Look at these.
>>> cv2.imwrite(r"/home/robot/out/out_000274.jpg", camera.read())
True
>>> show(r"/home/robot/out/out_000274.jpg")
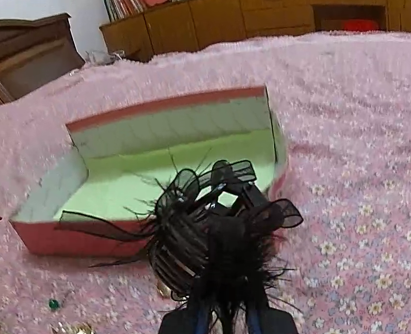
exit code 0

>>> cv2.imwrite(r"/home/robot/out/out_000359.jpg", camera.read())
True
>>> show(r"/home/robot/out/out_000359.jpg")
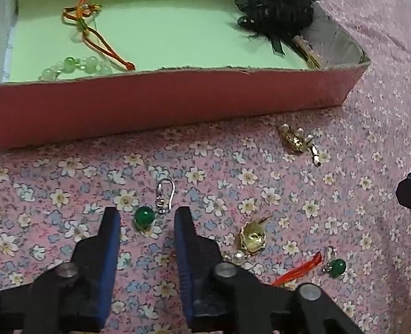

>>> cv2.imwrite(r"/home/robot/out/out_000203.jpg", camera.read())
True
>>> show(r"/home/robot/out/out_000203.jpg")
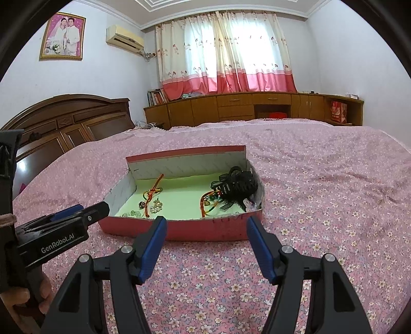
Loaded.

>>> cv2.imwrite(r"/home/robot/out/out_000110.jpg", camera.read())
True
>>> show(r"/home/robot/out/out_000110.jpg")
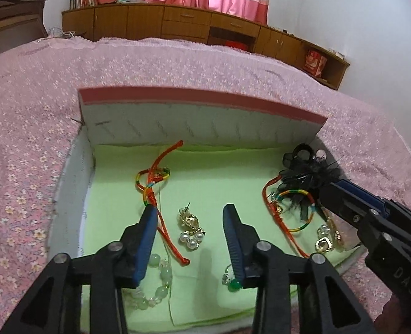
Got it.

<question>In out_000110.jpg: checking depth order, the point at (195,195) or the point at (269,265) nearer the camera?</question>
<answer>the point at (269,265)</answer>
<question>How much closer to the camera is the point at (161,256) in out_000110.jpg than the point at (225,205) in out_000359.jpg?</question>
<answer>4.4 centimeters</answer>
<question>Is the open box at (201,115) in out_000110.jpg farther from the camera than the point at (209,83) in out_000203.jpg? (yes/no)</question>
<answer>no</answer>
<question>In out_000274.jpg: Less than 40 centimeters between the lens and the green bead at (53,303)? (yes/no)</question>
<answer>yes</answer>
